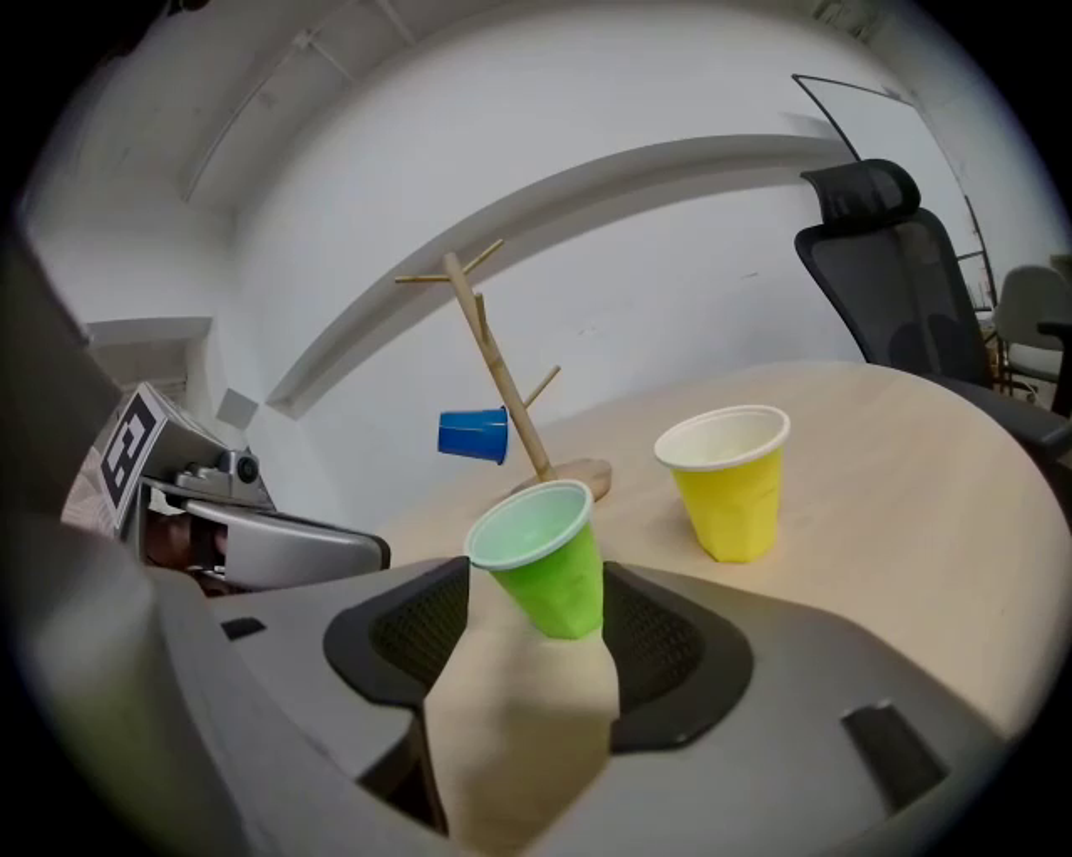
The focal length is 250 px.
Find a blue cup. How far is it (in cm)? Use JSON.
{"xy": [466, 432], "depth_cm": 27.0}
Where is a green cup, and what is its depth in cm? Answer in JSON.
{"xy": [530, 558], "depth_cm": 9.8}
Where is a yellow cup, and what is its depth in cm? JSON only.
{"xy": [742, 524], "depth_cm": 10.7}
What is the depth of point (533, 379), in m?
0.885
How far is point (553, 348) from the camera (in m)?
0.851
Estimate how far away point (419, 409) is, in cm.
98.6
